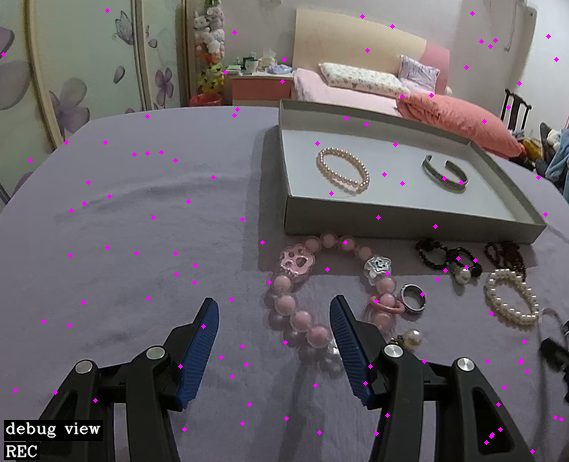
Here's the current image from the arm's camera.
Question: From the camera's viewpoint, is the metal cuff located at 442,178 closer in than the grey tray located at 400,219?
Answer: no

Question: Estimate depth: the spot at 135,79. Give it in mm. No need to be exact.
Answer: 1018

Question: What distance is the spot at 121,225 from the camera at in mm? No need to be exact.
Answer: 177

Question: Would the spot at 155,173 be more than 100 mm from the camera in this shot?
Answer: yes

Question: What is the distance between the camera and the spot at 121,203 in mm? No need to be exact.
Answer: 194

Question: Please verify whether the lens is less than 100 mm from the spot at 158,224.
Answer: no

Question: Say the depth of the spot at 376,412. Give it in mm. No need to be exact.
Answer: 104

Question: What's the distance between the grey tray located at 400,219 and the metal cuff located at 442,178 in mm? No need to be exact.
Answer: 148

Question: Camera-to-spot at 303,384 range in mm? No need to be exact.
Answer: 115

